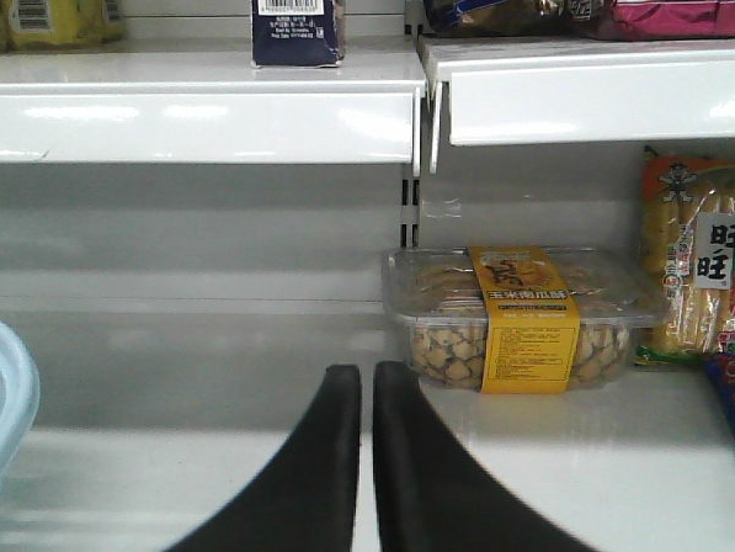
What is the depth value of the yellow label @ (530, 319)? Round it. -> Roughly 0.50 m.
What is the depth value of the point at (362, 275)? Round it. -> Roughly 0.67 m.
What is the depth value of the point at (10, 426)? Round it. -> Roughly 0.31 m.
